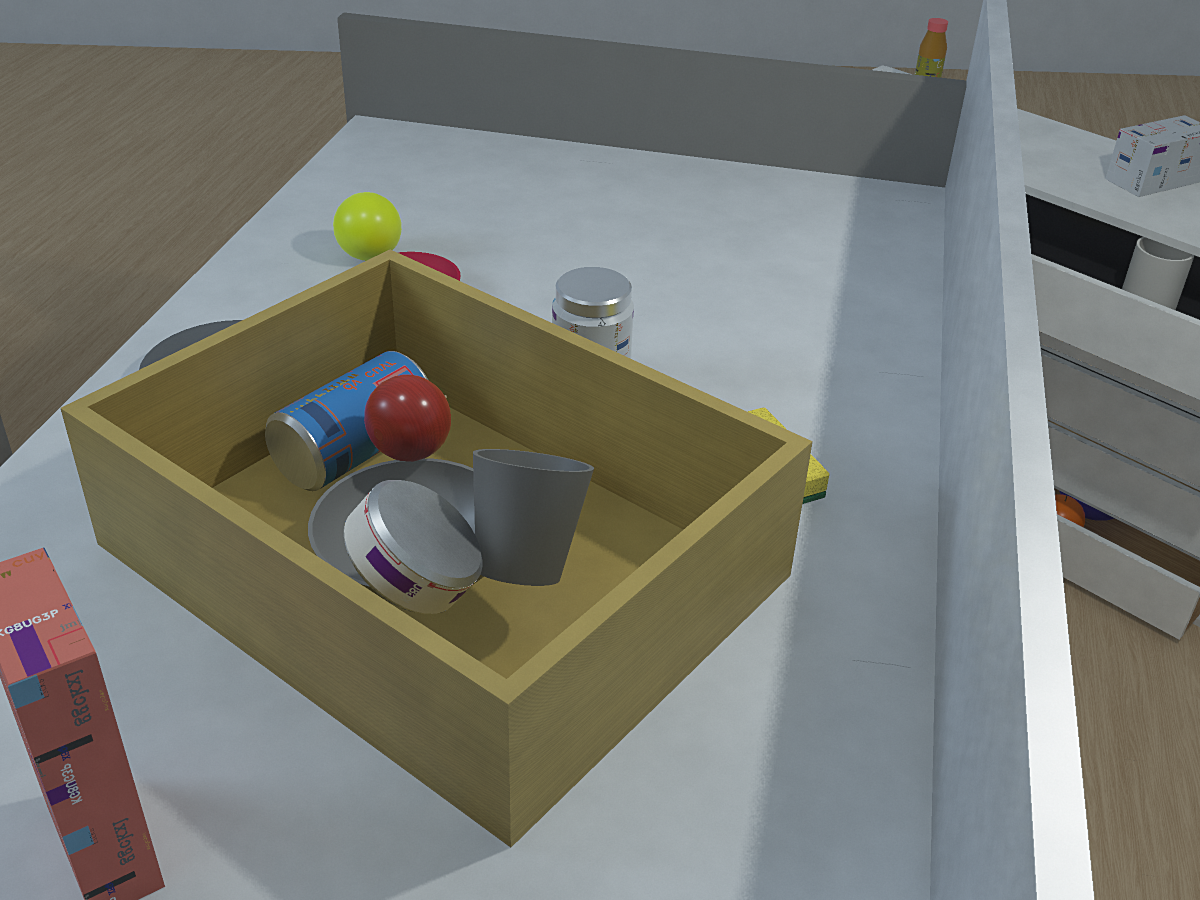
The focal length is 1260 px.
The camera sees the ball seen at (367, 225) at a depth of one thousand two hundred sixteen millimetres.
From the camera's viewpoint, the closer of the can seen at (331, 424) and the cup seen at (526, 513) is the cup.
Checking the surface at (1179, 523) against the surface at (363, 275), the one with less depth is the surface at (363, 275).
In the depth comparison of the surface at (1123, 260) and the surface at (995, 320), the closer one is the surface at (995, 320).
The surface at (989, 477) is at a depth of seven hundred thirty-three millimetres.
In camera coordinates, the surface at (617, 355) has a depth of nine hundred thirteen millimetres.
The estimated distance from the cup seen at (526, 513) to the surface at (1179, 523) is one thousand three hundred eighty-two millimetres.
